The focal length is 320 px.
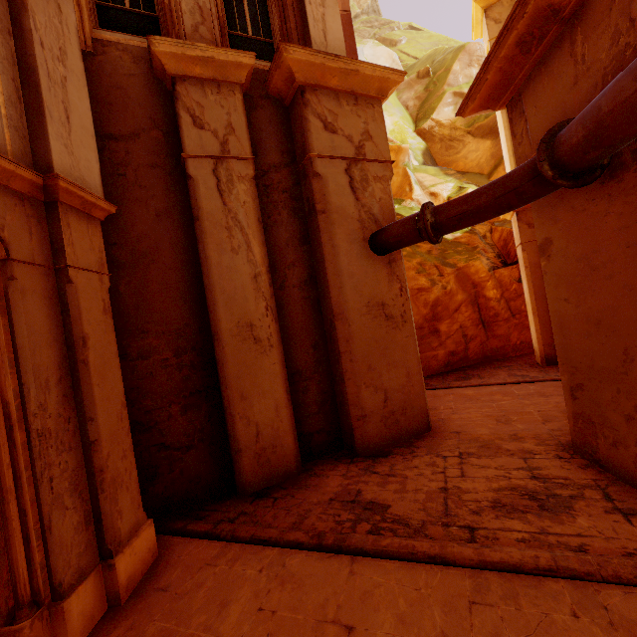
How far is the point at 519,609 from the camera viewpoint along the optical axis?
8.75 ft

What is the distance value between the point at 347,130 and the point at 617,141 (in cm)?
470

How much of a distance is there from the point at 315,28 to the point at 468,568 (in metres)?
9.21

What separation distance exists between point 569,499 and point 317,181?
20.2ft

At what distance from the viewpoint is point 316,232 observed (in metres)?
6.28

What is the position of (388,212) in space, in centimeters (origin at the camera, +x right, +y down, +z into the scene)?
(147, -223, 669)

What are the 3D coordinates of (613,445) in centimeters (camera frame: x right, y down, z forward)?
(383, 165, 413)

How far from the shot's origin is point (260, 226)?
5.78 metres

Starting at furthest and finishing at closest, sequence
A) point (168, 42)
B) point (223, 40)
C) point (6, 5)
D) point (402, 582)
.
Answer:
point (223, 40), point (168, 42), point (6, 5), point (402, 582)

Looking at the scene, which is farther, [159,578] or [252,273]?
[252,273]

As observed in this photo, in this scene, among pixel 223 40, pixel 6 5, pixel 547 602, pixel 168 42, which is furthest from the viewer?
pixel 223 40

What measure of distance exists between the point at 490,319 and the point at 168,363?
40.0 feet

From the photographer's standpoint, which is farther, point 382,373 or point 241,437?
point 382,373

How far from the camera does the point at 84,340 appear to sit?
355 centimetres

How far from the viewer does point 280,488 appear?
5355mm

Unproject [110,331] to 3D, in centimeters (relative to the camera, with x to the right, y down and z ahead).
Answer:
(-262, 17, 402)

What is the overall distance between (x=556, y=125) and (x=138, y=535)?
22.2ft

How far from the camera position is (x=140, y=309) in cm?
521

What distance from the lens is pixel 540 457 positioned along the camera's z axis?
16.3ft

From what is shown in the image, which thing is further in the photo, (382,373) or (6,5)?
(382,373)

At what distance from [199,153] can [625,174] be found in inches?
229

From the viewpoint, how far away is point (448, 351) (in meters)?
12.2

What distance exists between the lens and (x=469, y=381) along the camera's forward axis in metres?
10.1
